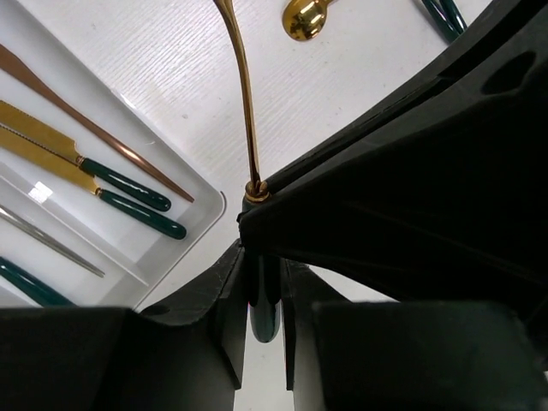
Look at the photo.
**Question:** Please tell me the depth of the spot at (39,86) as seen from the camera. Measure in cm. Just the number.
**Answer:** 26.6

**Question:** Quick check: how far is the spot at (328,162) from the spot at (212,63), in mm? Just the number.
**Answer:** 275

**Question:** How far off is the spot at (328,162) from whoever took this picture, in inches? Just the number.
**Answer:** 3.5

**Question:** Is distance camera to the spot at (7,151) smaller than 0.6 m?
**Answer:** yes

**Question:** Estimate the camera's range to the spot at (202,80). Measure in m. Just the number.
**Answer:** 0.318

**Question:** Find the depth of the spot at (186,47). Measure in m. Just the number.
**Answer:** 0.308

